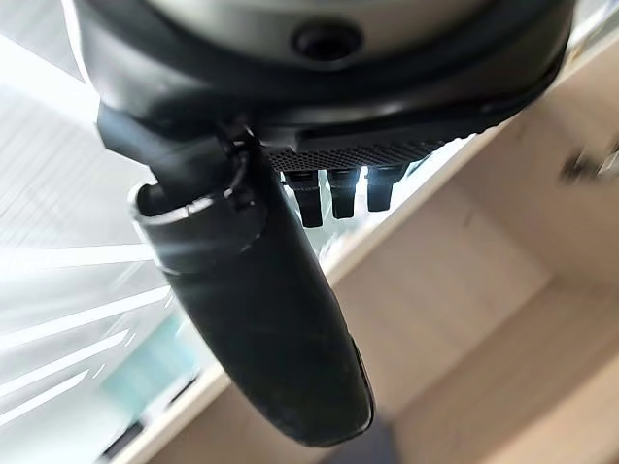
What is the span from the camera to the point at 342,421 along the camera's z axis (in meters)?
0.083

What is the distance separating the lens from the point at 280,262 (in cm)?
6.5

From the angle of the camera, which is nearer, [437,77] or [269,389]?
[437,77]

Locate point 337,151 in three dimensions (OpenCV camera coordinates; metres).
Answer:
(0.007, -0.020, 0.074)

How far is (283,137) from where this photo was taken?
0.062 m

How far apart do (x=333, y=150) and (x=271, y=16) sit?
0.033 meters

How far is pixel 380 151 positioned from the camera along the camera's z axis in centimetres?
7.3

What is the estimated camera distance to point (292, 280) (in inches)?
2.61

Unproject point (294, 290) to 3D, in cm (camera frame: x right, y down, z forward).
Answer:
(-0.3, 1.4, 6.7)

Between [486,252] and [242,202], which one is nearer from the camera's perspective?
[242,202]

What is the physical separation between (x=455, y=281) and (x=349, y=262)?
0.346 metres

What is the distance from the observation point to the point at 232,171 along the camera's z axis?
58mm

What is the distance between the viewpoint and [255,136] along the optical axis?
0.061 meters

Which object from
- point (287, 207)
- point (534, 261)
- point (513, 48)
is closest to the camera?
point (513, 48)

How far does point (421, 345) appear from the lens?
54.9 cm

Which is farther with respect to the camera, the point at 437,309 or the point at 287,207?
the point at 437,309

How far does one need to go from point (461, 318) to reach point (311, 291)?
572 millimetres

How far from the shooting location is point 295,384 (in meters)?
0.074

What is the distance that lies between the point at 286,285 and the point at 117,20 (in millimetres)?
53

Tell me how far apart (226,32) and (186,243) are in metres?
0.037

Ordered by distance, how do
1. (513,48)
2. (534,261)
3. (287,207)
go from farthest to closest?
(534,261), (287,207), (513,48)

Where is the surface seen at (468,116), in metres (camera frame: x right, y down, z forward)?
(0.031, -0.022, 0.058)

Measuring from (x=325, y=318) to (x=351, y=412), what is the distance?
33 millimetres
